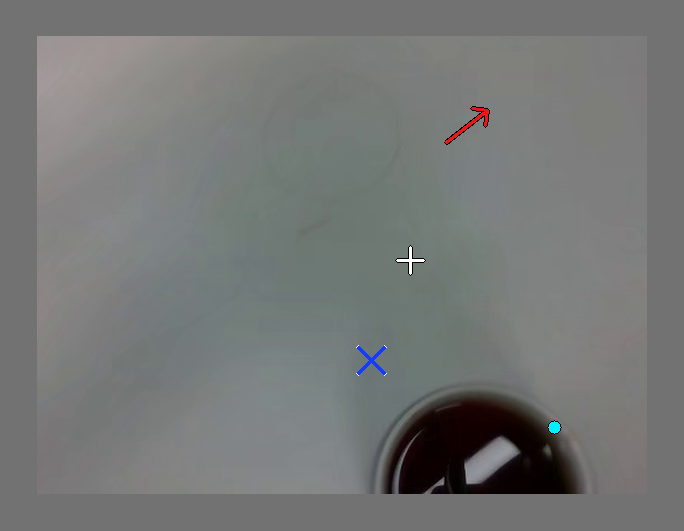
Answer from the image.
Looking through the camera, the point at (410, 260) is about 374 mm away.
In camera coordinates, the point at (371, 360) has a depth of 360 mm.
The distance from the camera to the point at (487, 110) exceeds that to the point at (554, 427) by 62 mm.
